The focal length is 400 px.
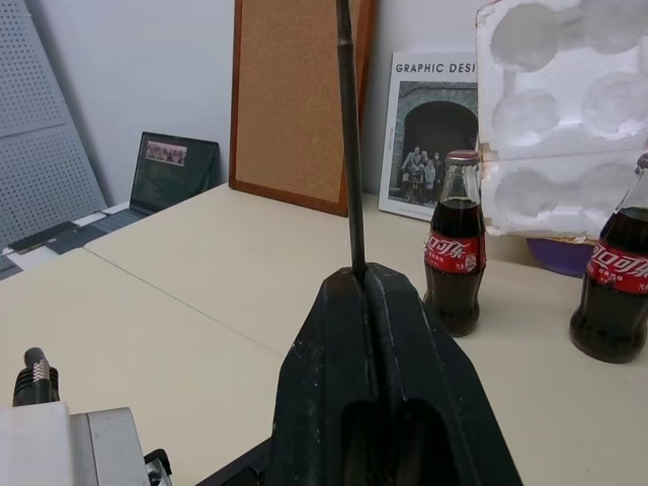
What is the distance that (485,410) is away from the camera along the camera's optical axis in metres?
0.059

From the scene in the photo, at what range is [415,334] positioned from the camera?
67mm

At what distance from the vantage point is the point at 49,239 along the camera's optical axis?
1.018m

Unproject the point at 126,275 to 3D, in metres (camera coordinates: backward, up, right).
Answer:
(-0.535, -0.046, -0.261)

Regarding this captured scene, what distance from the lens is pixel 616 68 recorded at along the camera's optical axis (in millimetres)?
380

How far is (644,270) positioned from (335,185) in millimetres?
426

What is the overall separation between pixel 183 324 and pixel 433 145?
0.414 m

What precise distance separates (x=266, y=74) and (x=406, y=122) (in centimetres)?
26.8

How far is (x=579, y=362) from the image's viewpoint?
0.351m

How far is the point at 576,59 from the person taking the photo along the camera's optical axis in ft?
1.314

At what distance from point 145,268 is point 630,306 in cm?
54.2

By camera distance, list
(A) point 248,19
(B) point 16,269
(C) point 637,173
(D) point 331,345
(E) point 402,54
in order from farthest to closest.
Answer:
(B) point 16,269 → (A) point 248,19 → (E) point 402,54 → (C) point 637,173 → (D) point 331,345

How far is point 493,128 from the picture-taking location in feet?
1.447

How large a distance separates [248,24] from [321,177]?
0.306 m

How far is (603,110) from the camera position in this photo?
38.7cm

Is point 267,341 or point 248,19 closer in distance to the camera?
point 267,341

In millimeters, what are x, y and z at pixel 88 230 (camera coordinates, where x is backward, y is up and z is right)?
(-1044, 31, -609)

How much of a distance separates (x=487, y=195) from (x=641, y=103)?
15.9 cm

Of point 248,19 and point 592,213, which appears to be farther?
point 248,19

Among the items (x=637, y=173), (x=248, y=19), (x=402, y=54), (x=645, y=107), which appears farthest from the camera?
(x=248, y=19)

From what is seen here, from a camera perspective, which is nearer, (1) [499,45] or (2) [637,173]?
(2) [637,173]

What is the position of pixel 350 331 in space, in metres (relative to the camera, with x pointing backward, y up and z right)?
(-0.069, -0.015, 0.005)

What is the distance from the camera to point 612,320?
331mm
